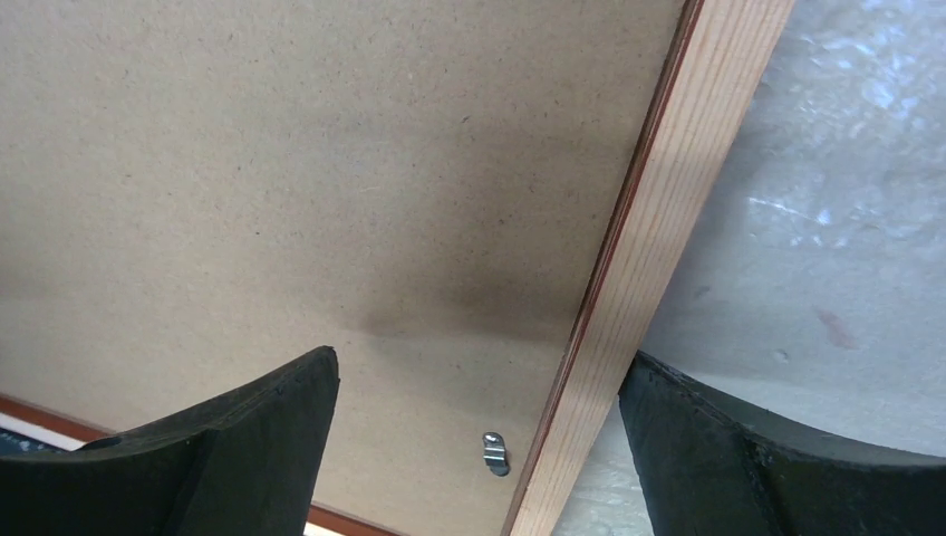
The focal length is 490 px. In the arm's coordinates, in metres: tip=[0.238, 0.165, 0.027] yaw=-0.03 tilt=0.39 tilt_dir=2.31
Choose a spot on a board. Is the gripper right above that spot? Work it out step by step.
Board: pixel (311, 169)
Going straight down, the gripper lands at: (482, 344)
Error right in the picture ≈ -0.052 m
Error up in the picture ≈ 0.052 m
Picture right, in the arm's axes = (cos(yaw), sin(yaw)) = (cos(-0.03), sin(-0.03)) = (1.000, -0.030)
Picture up, in the arm's axes = (-sin(yaw), cos(yaw)) = (0.030, 1.000)
Move = error right · picture right + error up · picture up = -0.052 · (1.000, -0.030) + 0.052 · (0.030, 1.000) = (-0.050, 0.054) m
Target = tip + move = (0.238, 0.165) + (-0.050, 0.054) = (0.188, 0.219) m
Length of the move = √((-0.050)² + 0.054²) = 0.074 m
Lined up (within 0.02 m)? 0.074 ≥ 0.02, so no
